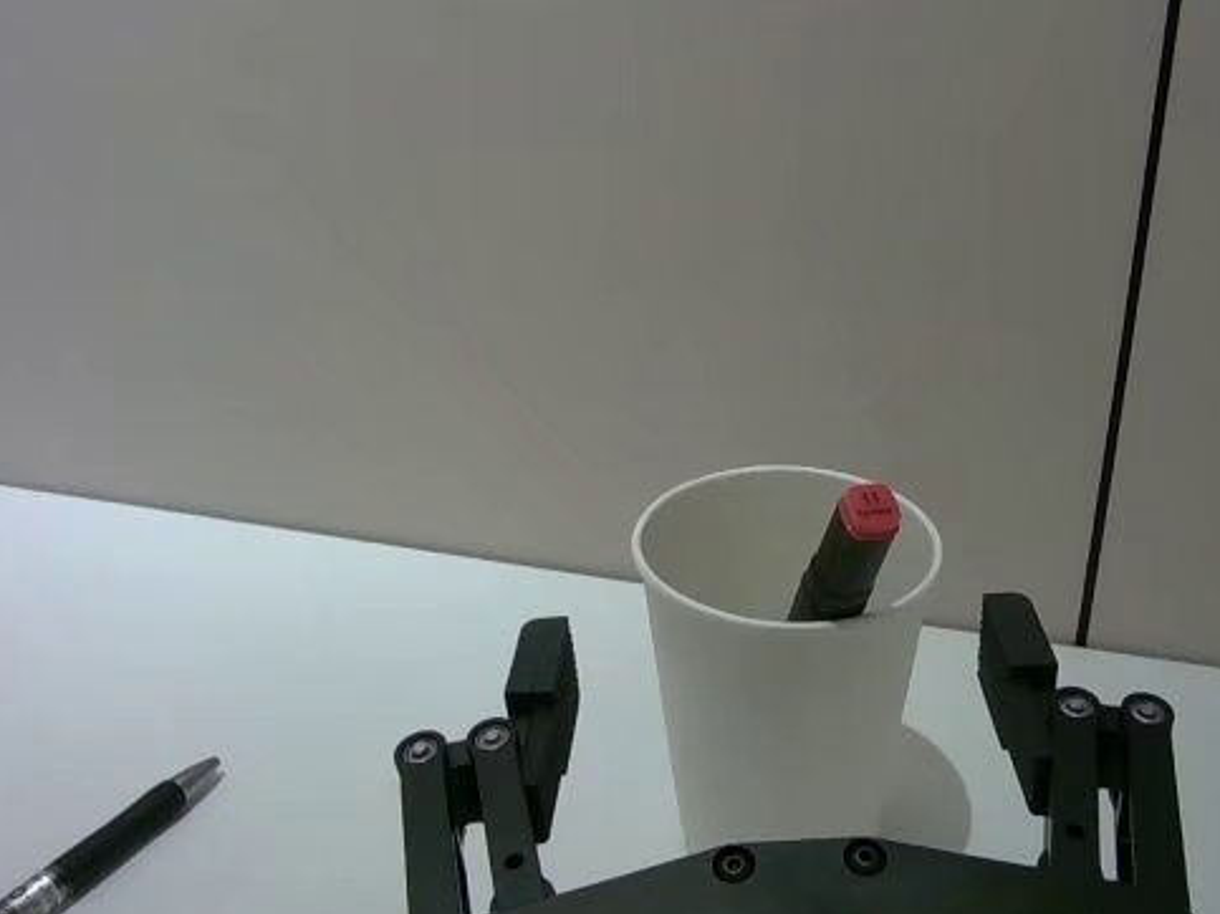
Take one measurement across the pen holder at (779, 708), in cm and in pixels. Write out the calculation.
Actual size ≈ 7.0 cm
Opposite edges: (658, 665), (915, 640)
Apparent size = √((915 − 658)² + (665 − 640)²) = 258 px
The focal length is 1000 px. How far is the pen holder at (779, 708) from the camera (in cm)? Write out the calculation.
Depth = focal length × actual size ÷ apparent size = 1000 × 7.0 ÷ 258 = 27.1 cm
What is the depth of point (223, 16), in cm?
41.7
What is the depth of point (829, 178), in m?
0.378
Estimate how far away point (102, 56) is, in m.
0.438
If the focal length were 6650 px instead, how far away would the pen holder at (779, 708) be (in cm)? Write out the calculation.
Depth = focal length × actual size ÷ apparent size = 6650 × 7.0 ÷ 258 = 180.4 cm
